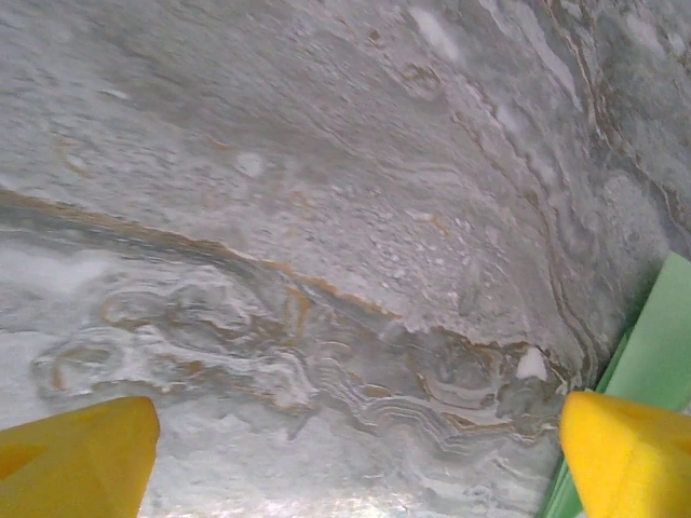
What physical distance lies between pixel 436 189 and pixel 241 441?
0.143 meters

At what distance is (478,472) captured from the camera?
21.7cm

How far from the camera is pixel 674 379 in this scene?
0.846 ft

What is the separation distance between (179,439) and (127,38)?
15.4cm

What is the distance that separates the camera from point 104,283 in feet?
0.506

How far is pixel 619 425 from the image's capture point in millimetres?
74

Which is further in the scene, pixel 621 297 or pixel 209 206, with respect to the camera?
pixel 621 297

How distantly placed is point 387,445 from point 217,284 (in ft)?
0.353

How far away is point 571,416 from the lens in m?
0.089

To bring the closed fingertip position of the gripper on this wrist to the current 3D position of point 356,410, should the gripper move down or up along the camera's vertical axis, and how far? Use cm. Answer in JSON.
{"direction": "down", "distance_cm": 3.3}

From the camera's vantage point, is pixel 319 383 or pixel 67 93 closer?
pixel 67 93

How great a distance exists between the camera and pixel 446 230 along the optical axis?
0.209m

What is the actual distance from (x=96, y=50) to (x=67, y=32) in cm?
1.0

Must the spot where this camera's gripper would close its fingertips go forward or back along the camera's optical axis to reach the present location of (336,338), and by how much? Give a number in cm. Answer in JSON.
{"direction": "forward", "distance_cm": 9.5}

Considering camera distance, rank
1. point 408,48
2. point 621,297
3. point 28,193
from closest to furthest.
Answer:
point 28,193 → point 408,48 → point 621,297

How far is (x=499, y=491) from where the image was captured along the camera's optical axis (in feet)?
0.727

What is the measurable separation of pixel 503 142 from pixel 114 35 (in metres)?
0.182

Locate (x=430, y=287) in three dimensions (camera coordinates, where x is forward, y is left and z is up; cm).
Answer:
(20.6, -3.8, -1.4)

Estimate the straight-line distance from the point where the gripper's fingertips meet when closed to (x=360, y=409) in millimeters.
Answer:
105

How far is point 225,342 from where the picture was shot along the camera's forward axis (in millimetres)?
170

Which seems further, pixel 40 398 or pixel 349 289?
pixel 349 289

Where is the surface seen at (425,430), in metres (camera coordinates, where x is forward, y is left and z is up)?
(0.205, -0.036, -0.083)

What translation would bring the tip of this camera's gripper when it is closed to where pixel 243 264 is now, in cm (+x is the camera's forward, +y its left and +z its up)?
(8.0, 4.5, 3.3)

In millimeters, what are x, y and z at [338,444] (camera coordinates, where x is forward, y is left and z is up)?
(188, 6, -82)

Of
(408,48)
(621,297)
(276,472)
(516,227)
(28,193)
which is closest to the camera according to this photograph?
(28,193)

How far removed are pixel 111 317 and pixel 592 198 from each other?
0.834 feet

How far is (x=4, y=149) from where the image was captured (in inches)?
5.64
